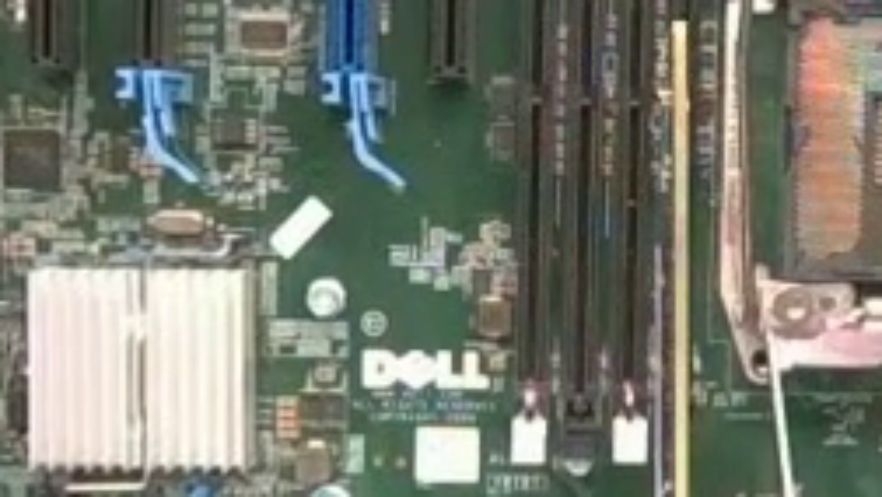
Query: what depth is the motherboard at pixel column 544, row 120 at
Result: Roughly 0.291 meters.
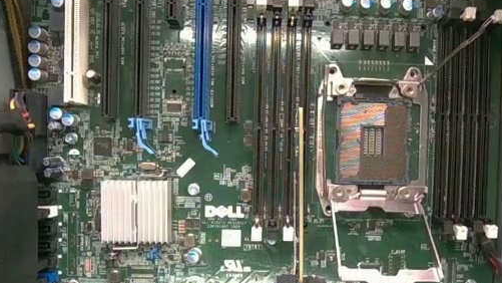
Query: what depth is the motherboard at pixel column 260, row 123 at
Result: Roughly 0.268 meters.
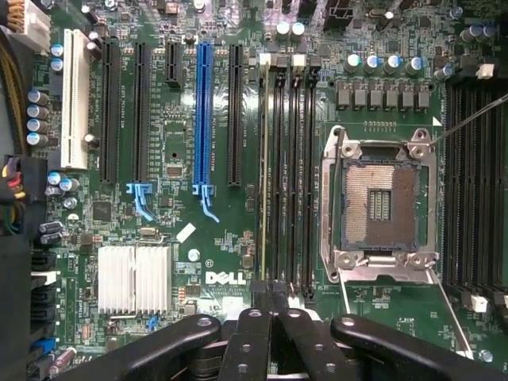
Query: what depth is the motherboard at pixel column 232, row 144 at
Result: Roughly 0.204 meters.
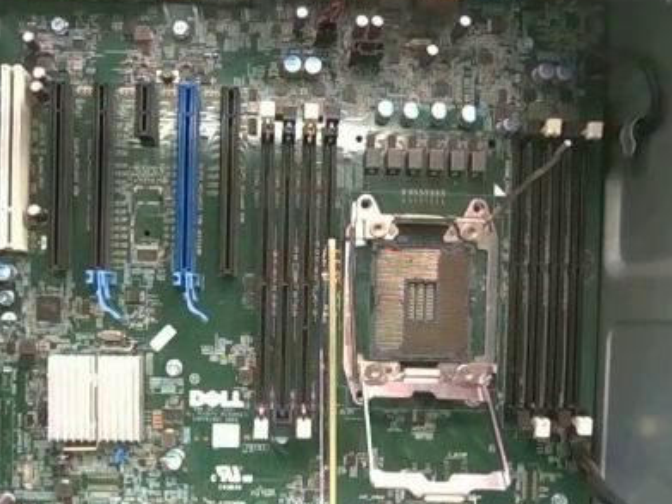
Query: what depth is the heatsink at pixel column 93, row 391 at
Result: Roughly 0.329 meters.
